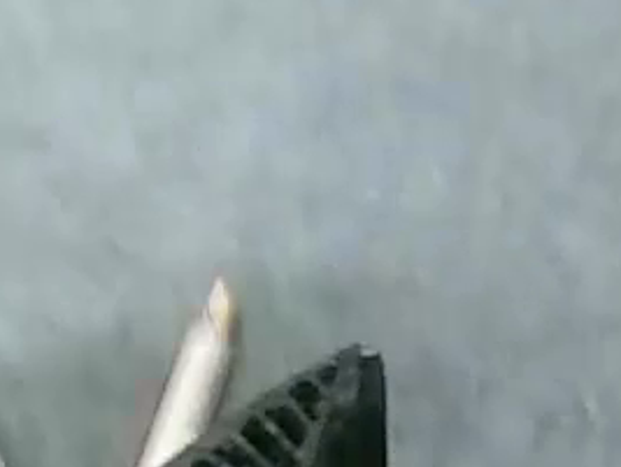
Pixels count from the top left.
Depth reading at the surface at (522, 80) in m?
Answer: 0.301
Depth reading at the surface at (447, 121) in m?
Answer: 0.301
Depth reading at the surface at (594, 161) in m?
Answer: 0.286
Depth reading at the surface at (308, 247) in m?
Answer: 0.296
Depth reading at the surface at (566, 103) in m?
Answer: 0.295
Depth reading at the surface at (545, 426) in m?
Answer: 0.263
depth of the surface at (552, 219)
Give it in m.
Answer: 0.283
